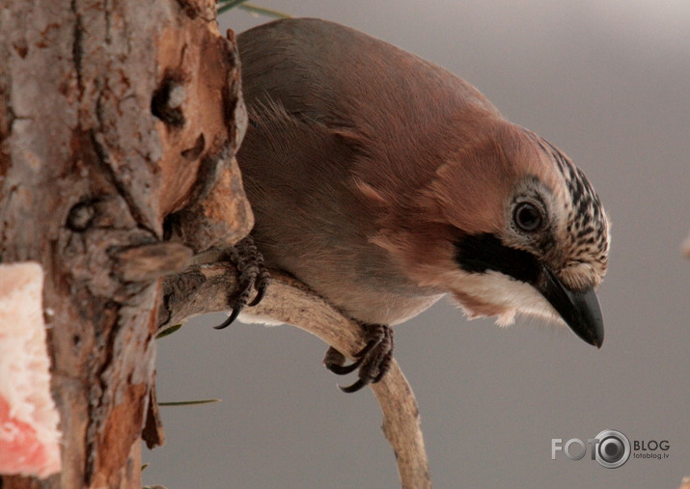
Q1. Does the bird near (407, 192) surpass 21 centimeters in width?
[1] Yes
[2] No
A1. [2]

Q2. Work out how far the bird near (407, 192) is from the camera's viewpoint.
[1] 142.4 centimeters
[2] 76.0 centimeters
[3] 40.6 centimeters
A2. [3]

